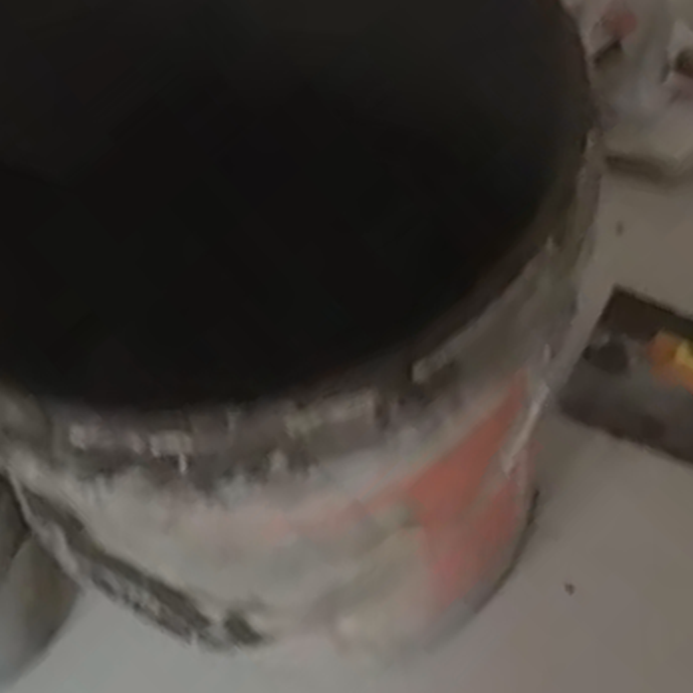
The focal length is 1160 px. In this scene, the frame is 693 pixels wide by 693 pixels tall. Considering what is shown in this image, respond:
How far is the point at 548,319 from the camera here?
44.1 centimetres

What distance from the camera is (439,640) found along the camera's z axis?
2.461 ft

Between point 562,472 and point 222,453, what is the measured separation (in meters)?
0.39

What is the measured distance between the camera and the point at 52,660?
765mm

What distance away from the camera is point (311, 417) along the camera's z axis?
401mm

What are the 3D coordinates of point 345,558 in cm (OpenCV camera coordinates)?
(0.0, 9.8, 53.6)

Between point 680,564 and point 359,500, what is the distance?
299 mm

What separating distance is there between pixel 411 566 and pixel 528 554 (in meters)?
0.18

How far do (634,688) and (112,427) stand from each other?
1.410 ft

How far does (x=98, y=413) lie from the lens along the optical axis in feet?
1.35

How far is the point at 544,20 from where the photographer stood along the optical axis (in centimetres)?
49.0

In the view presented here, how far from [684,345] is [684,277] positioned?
0.21m

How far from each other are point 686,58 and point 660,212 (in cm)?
12.8

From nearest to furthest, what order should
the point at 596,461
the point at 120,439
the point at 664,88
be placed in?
the point at 120,439, the point at 596,461, the point at 664,88

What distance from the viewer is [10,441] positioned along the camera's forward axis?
1.419 ft

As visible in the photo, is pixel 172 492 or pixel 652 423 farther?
pixel 652 423

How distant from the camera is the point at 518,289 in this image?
0.42m

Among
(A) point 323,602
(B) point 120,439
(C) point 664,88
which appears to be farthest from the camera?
(C) point 664,88

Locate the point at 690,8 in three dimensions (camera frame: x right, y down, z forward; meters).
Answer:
(0.263, -0.258, 0.871)

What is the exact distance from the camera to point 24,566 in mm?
740

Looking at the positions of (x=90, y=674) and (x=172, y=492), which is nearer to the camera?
(x=172, y=492)

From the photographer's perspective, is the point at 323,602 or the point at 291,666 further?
the point at 291,666

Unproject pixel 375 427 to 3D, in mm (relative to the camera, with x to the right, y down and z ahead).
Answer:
(10, 29, 415)
